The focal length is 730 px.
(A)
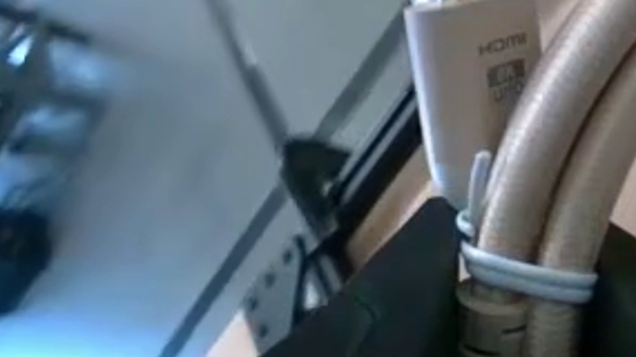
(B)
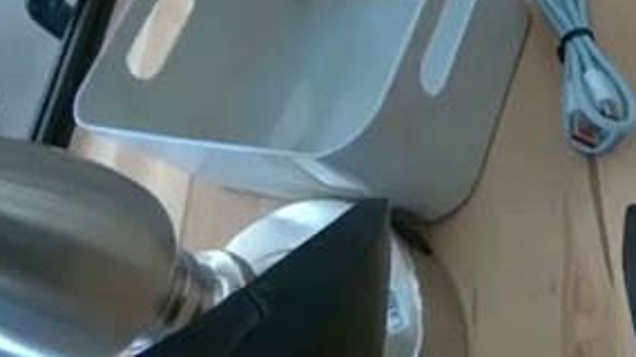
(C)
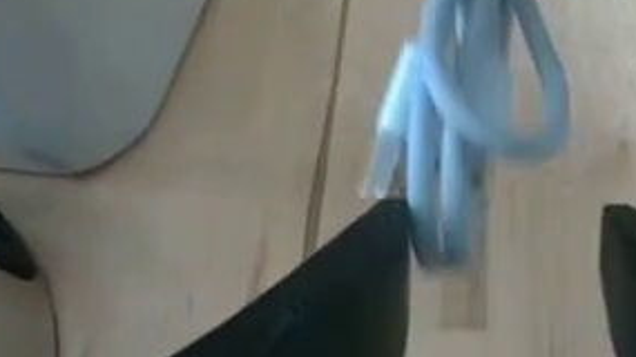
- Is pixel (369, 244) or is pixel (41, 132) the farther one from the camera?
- Probably pixel (41, 132).
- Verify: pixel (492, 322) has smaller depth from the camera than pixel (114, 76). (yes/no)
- Yes
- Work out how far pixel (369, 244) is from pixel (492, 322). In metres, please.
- Just about 0.09 m.
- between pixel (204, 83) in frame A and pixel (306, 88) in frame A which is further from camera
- I'd go with pixel (204, 83) in frame A.
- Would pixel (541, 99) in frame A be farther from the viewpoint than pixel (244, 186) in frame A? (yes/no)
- No
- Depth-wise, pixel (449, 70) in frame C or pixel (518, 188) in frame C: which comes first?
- Going with pixel (449, 70) in frame C.
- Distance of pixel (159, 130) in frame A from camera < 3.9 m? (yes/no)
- Yes
